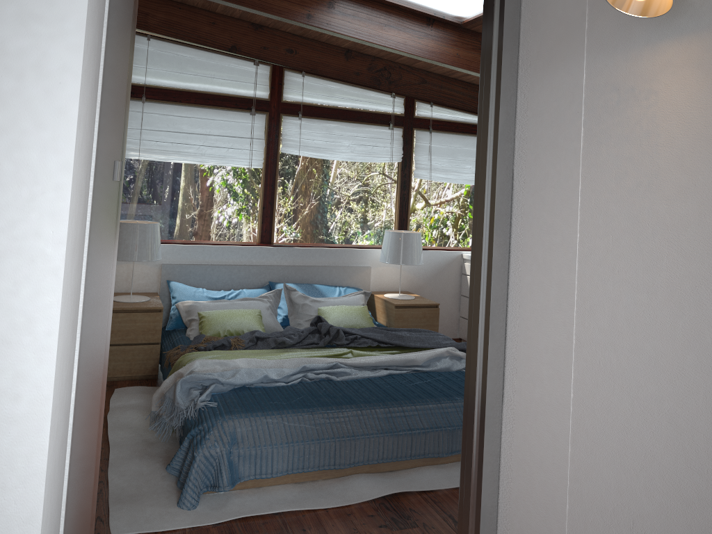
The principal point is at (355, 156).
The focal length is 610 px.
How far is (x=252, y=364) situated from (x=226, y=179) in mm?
2101

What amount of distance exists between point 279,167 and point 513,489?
4.33 meters

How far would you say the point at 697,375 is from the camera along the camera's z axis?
0.99 m

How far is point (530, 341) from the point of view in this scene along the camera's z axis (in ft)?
4.54

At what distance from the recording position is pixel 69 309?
753 millimetres

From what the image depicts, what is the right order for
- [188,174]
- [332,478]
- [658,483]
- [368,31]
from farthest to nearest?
[188,174] > [368,31] > [332,478] > [658,483]

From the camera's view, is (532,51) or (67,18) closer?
(67,18)

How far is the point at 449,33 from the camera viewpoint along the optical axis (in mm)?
4670

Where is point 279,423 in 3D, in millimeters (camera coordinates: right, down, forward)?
(-375, 1314, 2987)

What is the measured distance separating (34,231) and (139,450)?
3.05m

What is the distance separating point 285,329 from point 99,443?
10.1 feet

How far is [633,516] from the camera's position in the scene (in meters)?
1.09

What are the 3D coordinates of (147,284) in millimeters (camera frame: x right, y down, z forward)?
(-1702, 1039, 4958)

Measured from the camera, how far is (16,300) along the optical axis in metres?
0.56

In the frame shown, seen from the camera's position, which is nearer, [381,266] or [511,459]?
[511,459]

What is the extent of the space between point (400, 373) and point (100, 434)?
9.55 ft

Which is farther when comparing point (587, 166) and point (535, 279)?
point (535, 279)

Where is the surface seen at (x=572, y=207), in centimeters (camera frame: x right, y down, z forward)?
(46, 11, 129)

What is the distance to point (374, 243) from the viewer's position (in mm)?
5872

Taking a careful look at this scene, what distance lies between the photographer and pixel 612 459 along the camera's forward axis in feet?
3.75

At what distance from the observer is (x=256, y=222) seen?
17.9 feet

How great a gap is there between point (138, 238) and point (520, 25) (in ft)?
12.2

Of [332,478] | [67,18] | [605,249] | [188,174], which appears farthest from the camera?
[188,174]
